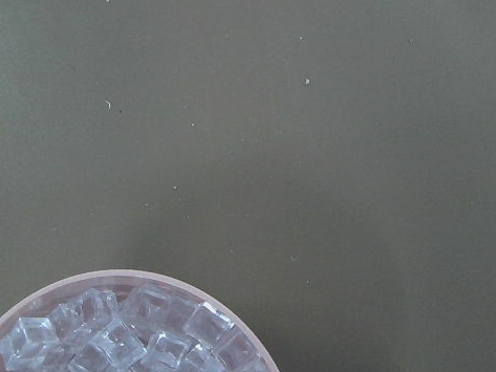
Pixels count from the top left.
Q: Give your best guess for how wide the ice at column 30, row 338 is. A rough figure will do. Reply in plain English.
A: roughly 35 mm
Q: Tell me the distance from the viewpoint to the ice at column 30, row 338. A rough figure will do. Reply in plain English.
A: About 281 mm from the camera.
